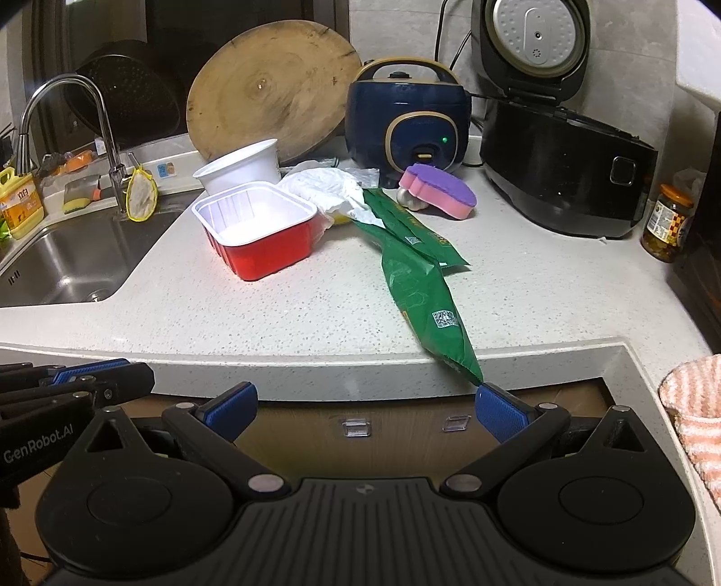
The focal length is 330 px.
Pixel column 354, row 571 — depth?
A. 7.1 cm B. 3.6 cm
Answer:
B
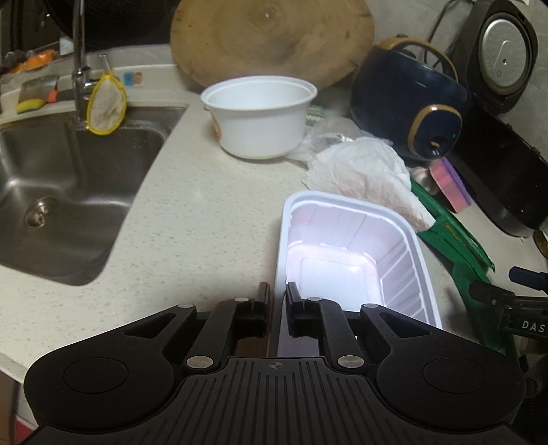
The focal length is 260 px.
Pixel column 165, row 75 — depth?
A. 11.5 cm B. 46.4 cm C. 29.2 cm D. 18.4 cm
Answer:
B
